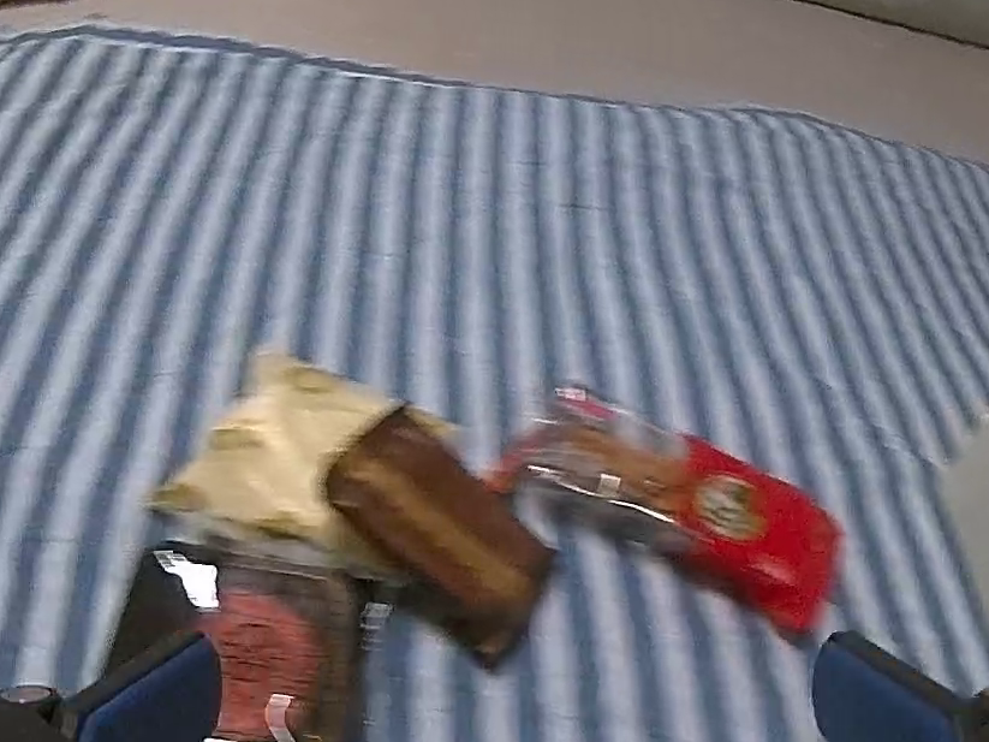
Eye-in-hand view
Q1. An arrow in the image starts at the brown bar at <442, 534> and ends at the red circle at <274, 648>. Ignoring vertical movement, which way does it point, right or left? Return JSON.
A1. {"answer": "left"}

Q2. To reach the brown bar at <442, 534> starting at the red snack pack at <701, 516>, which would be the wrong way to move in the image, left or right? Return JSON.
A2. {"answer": "right"}

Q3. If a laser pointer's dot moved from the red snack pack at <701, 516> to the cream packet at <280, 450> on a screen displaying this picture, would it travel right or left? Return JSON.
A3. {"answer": "left"}

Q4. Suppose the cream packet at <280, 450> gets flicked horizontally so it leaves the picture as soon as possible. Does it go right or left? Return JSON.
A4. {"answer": "left"}

